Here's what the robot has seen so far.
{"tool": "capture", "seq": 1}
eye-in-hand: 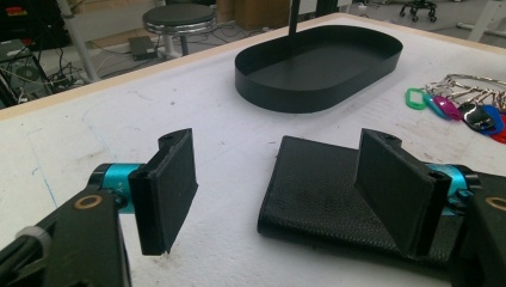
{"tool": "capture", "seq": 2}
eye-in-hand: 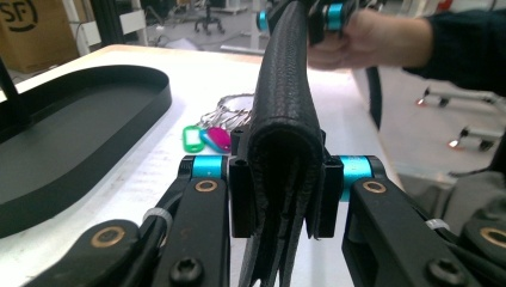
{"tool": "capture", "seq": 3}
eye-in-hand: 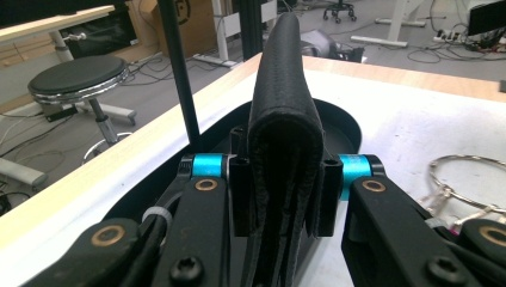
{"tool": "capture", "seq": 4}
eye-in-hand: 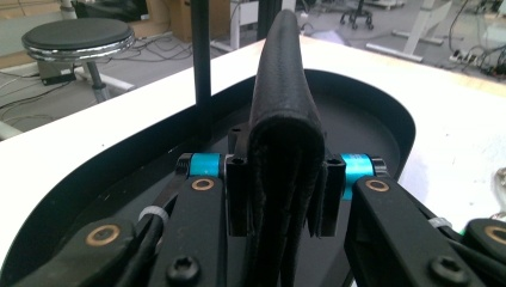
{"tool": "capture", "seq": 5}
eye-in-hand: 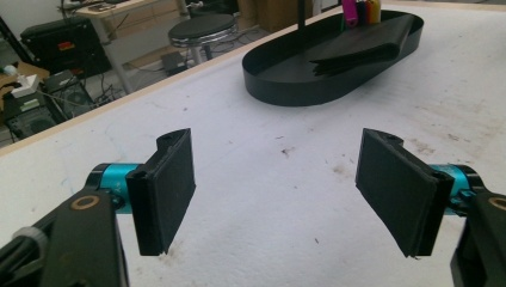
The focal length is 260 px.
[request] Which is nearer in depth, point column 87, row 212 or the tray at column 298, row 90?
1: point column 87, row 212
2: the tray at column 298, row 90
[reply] 1
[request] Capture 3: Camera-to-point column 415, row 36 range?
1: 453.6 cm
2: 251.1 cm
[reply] 2
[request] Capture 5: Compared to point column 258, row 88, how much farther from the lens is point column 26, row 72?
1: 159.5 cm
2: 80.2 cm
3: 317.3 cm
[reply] 1
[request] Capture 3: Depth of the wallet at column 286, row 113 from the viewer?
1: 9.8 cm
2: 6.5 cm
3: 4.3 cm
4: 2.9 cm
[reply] 2
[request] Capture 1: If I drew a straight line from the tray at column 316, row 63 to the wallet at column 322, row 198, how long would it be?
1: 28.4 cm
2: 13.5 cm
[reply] 1
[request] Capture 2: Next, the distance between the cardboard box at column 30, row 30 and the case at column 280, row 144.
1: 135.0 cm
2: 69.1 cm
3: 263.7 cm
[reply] 3
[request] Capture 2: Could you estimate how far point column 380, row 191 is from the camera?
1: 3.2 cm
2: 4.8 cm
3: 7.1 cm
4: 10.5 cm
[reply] 3
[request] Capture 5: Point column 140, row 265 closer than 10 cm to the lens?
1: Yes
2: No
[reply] 2
